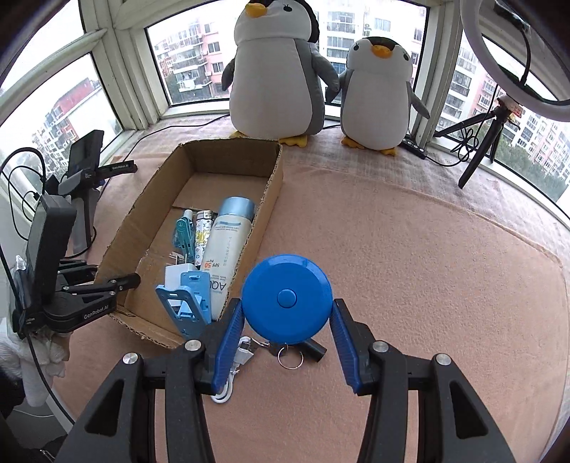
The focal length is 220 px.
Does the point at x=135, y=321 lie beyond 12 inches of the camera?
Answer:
No.
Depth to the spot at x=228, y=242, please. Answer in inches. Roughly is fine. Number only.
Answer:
9
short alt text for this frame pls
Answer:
Gripper holding a round blue object beside an open cardboard box
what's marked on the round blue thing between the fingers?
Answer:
There's a small raised circle at its center.
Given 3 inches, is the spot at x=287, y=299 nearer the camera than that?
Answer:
No.
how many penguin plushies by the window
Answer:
There are two penguin plushies.
